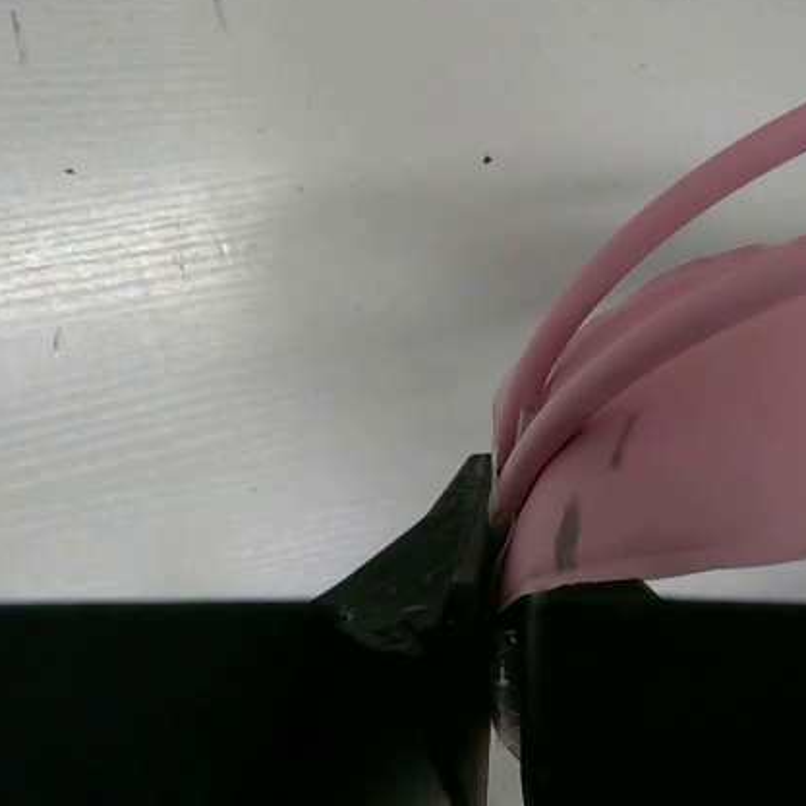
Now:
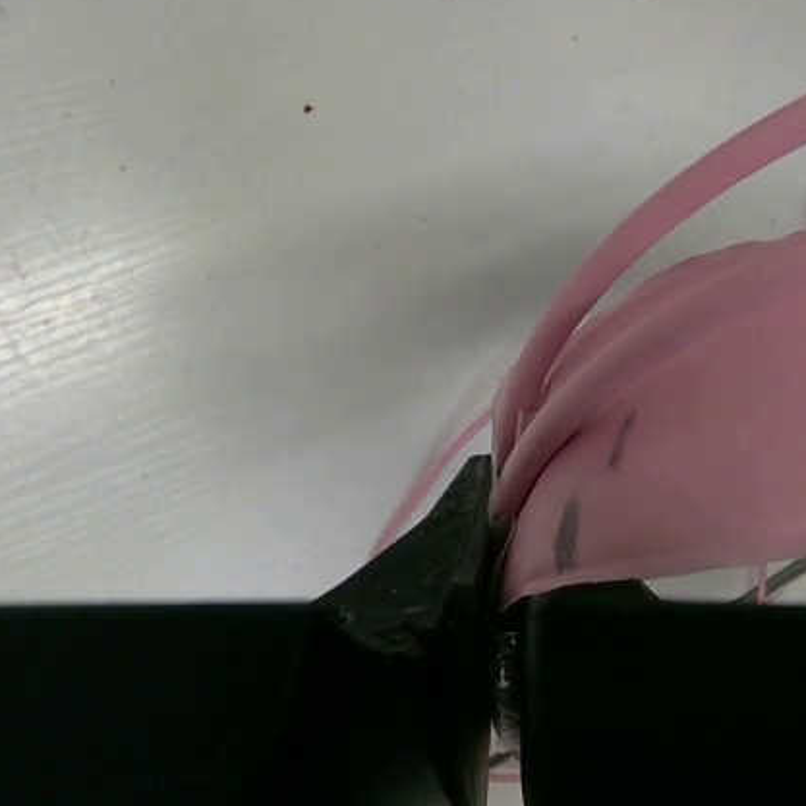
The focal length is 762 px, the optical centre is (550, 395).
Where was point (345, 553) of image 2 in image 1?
hidden
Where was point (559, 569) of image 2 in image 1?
on the gripper
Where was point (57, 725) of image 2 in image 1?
on the gripper
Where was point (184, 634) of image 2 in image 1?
on the gripper
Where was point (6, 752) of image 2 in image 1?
on the gripper
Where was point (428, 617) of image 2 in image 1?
on the gripper
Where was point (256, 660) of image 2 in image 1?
on the gripper
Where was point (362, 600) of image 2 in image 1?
on the gripper
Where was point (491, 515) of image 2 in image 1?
on the gripper
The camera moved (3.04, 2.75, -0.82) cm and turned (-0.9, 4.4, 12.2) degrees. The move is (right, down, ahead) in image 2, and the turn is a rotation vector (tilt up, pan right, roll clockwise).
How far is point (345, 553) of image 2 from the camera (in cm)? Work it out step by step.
Same point in image 1: hidden, so can't triangulate
Depth by eye ~ 33.7 cm
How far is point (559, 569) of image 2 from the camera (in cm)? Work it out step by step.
Same point in image 1: it moves with the camera, so can't triangulate
Depth by eye ~ 8.9 cm
